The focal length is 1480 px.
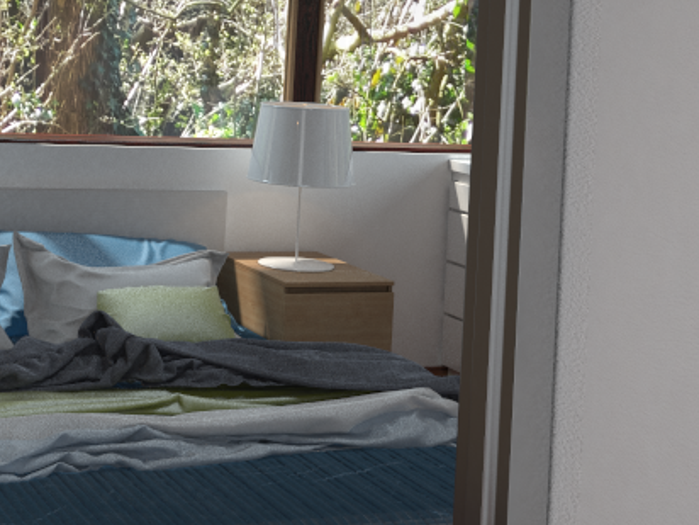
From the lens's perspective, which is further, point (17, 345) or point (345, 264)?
point (345, 264)

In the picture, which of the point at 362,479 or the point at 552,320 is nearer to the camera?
the point at 552,320

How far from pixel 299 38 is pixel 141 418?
2356 millimetres

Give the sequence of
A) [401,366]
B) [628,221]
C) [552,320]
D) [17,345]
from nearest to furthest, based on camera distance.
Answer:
[628,221] < [552,320] < [17,345] < [401,366]

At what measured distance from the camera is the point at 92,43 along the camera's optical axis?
5.55 metres

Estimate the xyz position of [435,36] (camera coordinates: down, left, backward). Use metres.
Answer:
(-0.93, -0.37, -6.25)

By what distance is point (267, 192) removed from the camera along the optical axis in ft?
19.2

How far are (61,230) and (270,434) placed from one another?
5.56 feet

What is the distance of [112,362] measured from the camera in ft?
13.9

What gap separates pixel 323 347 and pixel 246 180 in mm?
1303

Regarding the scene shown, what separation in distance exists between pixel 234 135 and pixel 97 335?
1.73 m

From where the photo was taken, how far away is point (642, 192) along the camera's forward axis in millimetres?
1427

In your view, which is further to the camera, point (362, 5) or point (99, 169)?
point (362, 5)

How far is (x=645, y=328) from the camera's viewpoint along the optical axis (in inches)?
56.5

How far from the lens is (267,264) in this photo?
18.2ft

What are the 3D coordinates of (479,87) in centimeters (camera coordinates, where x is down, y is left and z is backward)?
(-18, -14, -157)

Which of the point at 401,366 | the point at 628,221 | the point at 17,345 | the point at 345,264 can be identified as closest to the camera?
the point at 628,221

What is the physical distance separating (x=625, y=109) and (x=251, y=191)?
4.42 metres

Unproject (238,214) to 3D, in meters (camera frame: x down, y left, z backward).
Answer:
(-0.18, 0.43, -5.81)

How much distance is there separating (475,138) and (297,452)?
2563 millimetres

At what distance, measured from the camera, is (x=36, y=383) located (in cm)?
416

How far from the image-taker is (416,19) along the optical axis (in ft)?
20.3

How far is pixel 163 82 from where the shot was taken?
18.8 feet
